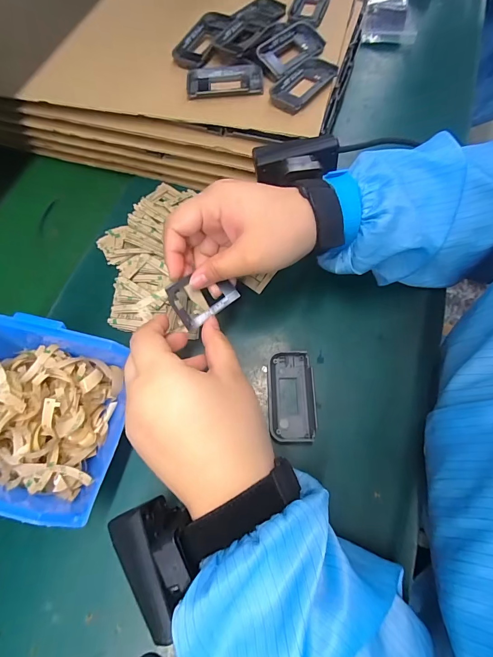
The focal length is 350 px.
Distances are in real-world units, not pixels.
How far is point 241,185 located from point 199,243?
0.207ft

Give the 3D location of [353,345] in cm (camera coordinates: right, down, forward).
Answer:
(9.7, 1.6, 31.8)

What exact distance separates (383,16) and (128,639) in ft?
2.39

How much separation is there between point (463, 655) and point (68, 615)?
0.793 feet

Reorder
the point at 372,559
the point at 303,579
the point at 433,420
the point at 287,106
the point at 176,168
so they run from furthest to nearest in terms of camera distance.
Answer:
1. the point at 176,168
2. the point at 287,106
3. the point at 433,420
4. the point at 372,559
5. the point at 303,579

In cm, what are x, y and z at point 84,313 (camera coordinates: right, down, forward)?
(-16.3, -1.5, 34.9)

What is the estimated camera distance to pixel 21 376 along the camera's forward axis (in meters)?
0.28

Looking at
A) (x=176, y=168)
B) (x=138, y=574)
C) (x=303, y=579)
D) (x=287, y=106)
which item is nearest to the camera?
(x=303, y=579)

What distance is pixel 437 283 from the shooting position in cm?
33.0

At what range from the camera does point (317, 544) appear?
180 millimetres

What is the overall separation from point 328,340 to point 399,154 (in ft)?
0.55

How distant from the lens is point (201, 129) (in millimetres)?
341

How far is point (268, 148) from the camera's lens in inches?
11.30

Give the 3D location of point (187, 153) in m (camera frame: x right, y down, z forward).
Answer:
(-0.061, -0.180, 0.356)

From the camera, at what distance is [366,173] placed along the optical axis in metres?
0.27

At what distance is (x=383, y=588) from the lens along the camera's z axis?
0.20 m

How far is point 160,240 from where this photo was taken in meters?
0.35

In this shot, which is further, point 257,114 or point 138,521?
point 257,114

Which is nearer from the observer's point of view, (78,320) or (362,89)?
(78,320)

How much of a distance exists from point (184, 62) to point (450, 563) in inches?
18.96

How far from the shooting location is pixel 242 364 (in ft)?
1.02

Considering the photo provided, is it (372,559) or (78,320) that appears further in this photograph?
(78,320)

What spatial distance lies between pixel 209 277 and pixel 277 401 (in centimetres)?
11.9
